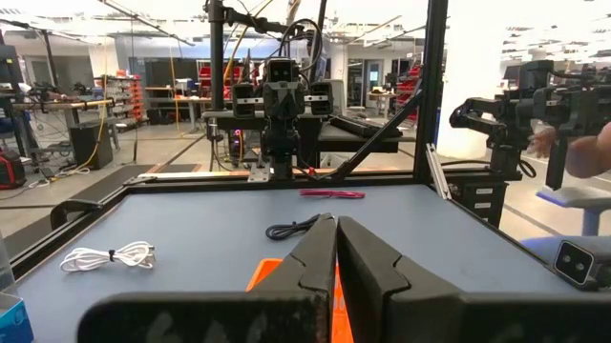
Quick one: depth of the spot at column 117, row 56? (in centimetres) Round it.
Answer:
450 cm
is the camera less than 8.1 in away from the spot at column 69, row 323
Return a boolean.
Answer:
False
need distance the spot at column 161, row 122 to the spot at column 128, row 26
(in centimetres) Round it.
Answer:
142 cm
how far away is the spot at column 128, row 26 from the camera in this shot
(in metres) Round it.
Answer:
4.41 m
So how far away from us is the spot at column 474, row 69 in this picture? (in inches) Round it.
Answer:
145 in
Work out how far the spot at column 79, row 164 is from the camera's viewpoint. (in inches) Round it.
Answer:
138 in
